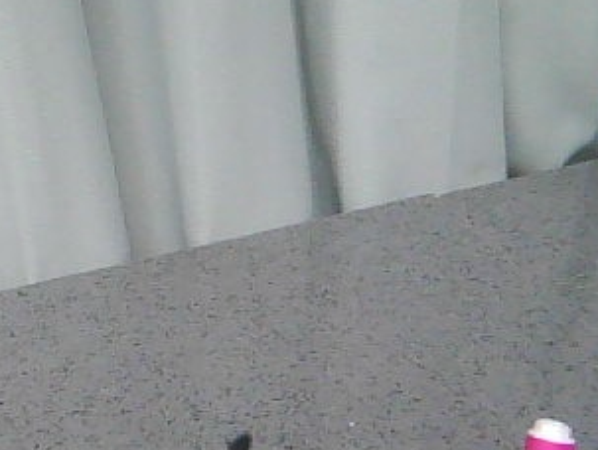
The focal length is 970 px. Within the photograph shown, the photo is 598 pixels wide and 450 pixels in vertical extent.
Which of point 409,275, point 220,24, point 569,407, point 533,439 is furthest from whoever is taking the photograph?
point 409,275

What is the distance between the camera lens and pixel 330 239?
660 millimetres

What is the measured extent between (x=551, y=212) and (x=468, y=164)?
0.07 metres

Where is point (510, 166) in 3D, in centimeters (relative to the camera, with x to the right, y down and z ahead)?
(16.2, -4.5, 77.6)

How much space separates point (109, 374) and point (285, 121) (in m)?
0.21

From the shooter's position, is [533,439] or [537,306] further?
[537,306]

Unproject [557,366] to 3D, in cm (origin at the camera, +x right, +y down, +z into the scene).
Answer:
(14.0, 7.7, 54.7)

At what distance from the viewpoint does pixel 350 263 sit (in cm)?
63.6

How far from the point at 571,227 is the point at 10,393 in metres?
0.38

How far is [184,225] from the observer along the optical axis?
2.154 feet

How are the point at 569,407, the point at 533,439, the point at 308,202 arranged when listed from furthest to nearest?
the point at 308,202 → the point at 569,407 → the point at 533,439

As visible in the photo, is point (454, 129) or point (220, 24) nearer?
point (220, 24)

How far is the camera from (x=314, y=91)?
66.8cm

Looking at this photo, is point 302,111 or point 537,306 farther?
point 302,111

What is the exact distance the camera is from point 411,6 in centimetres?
63.1

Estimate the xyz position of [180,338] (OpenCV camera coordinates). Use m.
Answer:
(-0.069, 0.067, 0.565)

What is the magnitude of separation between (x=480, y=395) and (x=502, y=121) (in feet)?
0.85

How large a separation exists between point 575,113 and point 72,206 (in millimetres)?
406

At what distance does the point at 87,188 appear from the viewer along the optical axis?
59.6cm

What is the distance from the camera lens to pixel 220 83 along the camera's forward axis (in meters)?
0.60

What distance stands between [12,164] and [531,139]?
1.341 ft

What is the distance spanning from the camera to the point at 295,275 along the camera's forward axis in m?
0.62

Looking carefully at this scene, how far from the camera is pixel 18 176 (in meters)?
0.57
